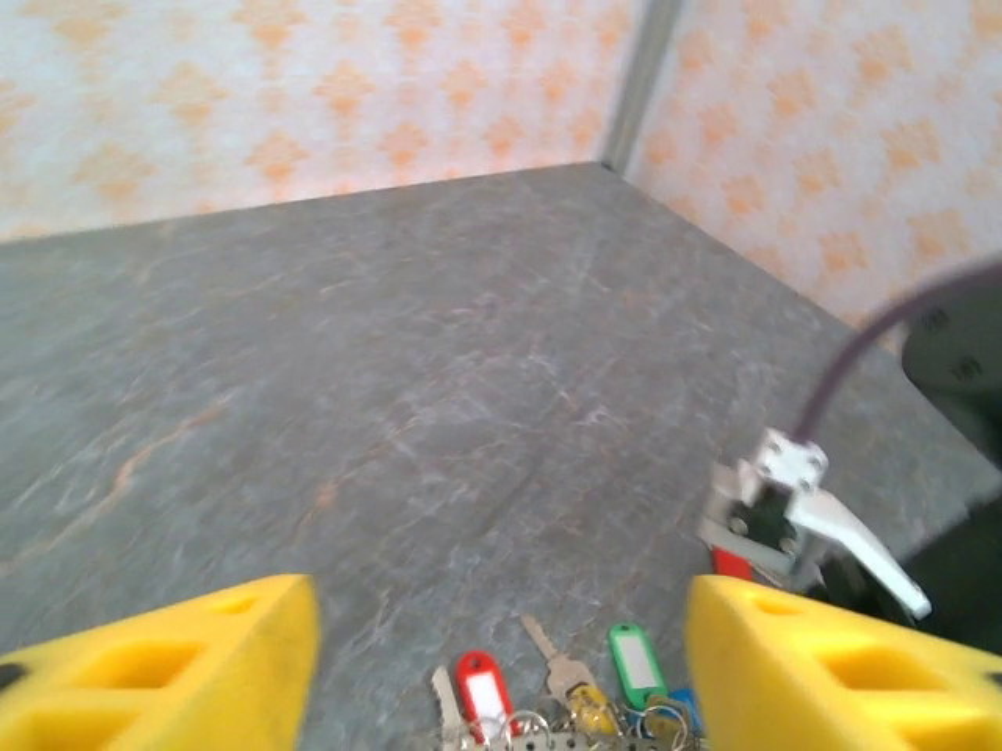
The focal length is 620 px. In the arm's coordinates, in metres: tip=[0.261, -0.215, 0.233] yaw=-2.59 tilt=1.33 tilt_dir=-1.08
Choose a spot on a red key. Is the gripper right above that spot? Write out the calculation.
Red key: at (478, 673)
Going straight down, the gripper lands: below the image
Offset right in the image ≈ 0.033 m
Offset up in the image ≈ 0.088 m
Image right, in the arm's axes = (cos(yaw), sin(yaw)) = (cos(-2.59), sin(-2.59)) = (-0.852, -0.524)
Image up, in the arm's axes = (-sin(yaw), cos(yaw)) = (0.524, -0.852)
Move = offset right * image right + offset up * image up = 0.033 * (-0.852, -0.524) + 0.088 * (0.524, -0.852) = (0.018, -0.092) m
Target = tip + move = (0.261, -0.215) + (0.018, -0.092) = (0.279, -0.307) m
Length of the move = sqrt(0.018^2 + (-0.092)^2) = 0.094 m
Lined up (within 0.02 m)? 0.094 >= 0.02, so no
